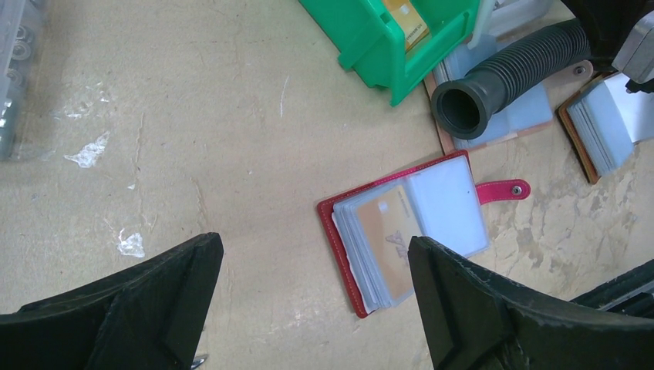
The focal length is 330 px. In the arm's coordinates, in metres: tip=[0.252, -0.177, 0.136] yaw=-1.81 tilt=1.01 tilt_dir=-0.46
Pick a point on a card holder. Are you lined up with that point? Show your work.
Card holder: at (511, 189)
Where the gripper would land if lowered vertically: (269, 236)
Error right in the picture ~ 0.228 m
Error up in the picture ~ 0.046 m
Picture right, in the arm's axes = (cos(yaw), sin(yaw)) = (cos(-1.81), sin(-1.81)) = (-0.237, -0.972)
Picture up, in the arm's axes = (-sin(yaw), cos(yaw)) = (0.972, -0.237)
Move = error right * picture right + error up * picture up = 0.228 * (-0.237, -0.972) + 0.046 * (0.972, -0.237) = (-0.009, -0.233) m
Goal = tip + move = (0.252, -0.177) + (-0.009, -0.233) = (0.243, -0.410) m
Distance to move = sqrt((-0.009)**2 + (-0.233)**2) = 0.233 m
Lined up (within 0.02 m)? 0.233 >= 0.02, so no
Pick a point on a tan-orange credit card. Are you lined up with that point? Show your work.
Tan-orange credit card: at (387, 216)
Where the gripper would land if lowered vertically: (269, 236)
Error right in the picture ~ 0.096 m
Error up in the picture ~ 0.018 m
Picture right, in the arm's axes = (cos(yaw), sin(yaw)) = (cos(-1.81), sin(-1.81)) = (-0.237, -0.972)
Picture up, in the arm's axes = (-sin(yaw), cos(yaw)) = (0.972, -0.237)
Move = error right * picture right + error up * picture up = 0.096 * (-0.237, -0.972) + 0.018 * (0.972, -0.237) = (-0.005, -0.098) m
Goal = tip + move = (0.252, -0.177) + (-0.005, -0.098) = (0.247, -0.275) m
Distance to move = sqrt((-0.005)**2 + (-0.098)**2) = 0.098 m
Lined up (within 0.02 m)? 0.098 >= 0.02, so no
